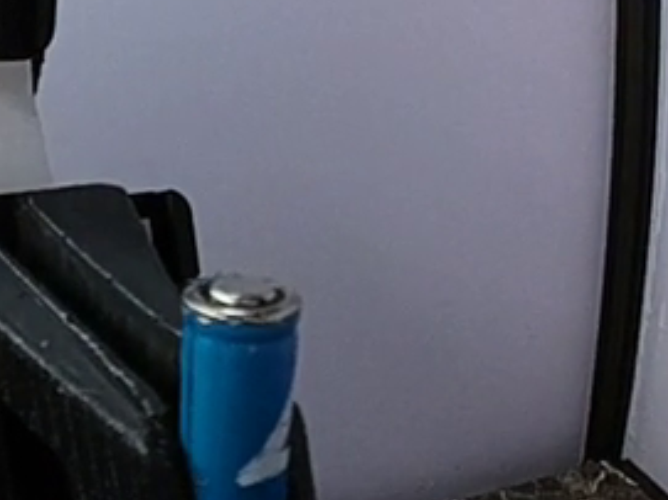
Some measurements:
Depth comparison of pixel 380,114 and pixel 82,407: the farther is pixel 380,114.
When pixel 72,25 and pixel 255,407 are compared by distance to the camera, the closer is pixel 255,407.
From pixel 442,235 to pixel 378,190 it is 7.3 centimetres.
Relative to the camera, pixel 442,235 sits at a depth of 71.1 centimetres.
The depth of pixel 338,427 is 73.1 centimetres.
distance from pixel 255,407 to pixel 72,25 is roughly 55.2 centimetres
Straight-line distance, pixel 338,427 to pixel 380,114: 27.3 centimetres.
